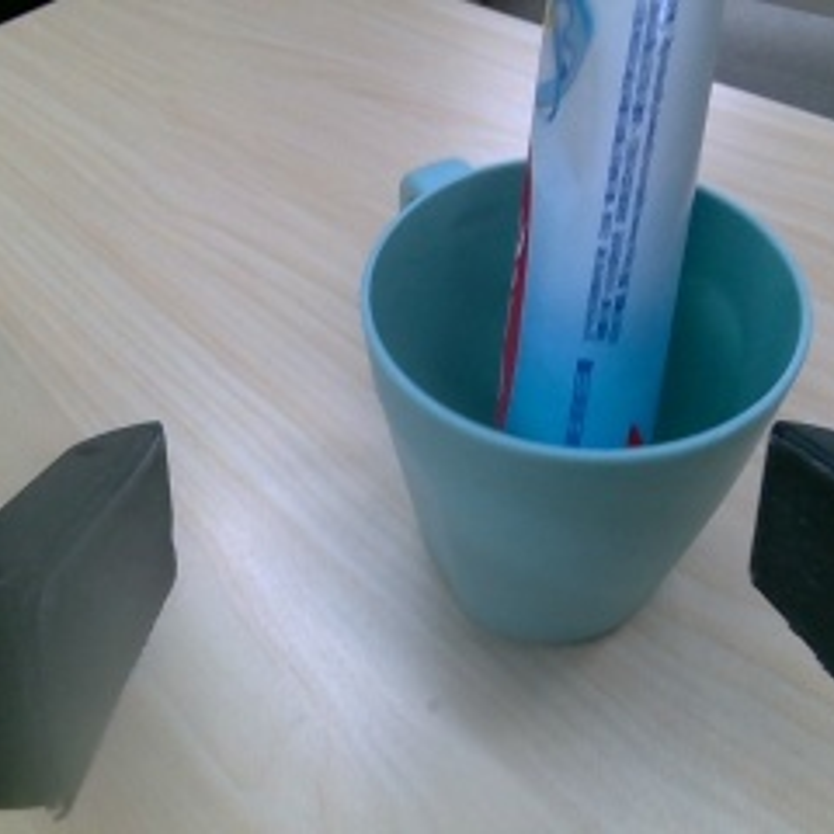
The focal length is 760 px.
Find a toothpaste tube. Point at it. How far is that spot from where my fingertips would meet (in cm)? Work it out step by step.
Where the fingertips would meet: at (454, 460), depth ≈ 11.2 cm
Toothpaste tube: at (627, 46), depth ≈ 12.8 cm
Ahead = object depth - fingertip depth = 12.8 - 11.2 = 1.6 cm
Right of the fingertips ≈ 3.1 cm
Down from the fingertips ≈ -6.9 cm
Straight-line distance = √(ahead² + right² + down²) = √(1.6² + 3.1² + (-6.9)²) = 7.7 cm
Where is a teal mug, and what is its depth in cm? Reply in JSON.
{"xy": [561, 529], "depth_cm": 14.7}
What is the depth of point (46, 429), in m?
0.272
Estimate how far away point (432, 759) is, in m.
0.192
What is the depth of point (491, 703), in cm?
19.9
